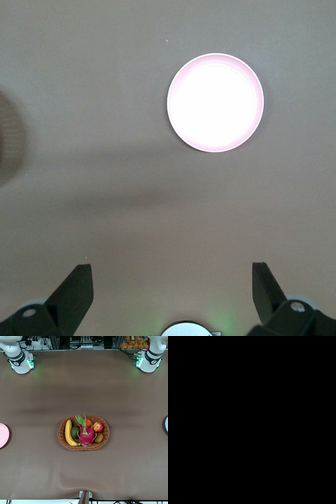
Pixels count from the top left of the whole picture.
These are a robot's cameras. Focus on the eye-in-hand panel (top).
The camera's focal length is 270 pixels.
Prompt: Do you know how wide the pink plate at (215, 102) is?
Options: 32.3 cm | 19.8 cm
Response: 19.8 cm

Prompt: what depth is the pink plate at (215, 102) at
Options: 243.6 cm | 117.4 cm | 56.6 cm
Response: 56.6 cm

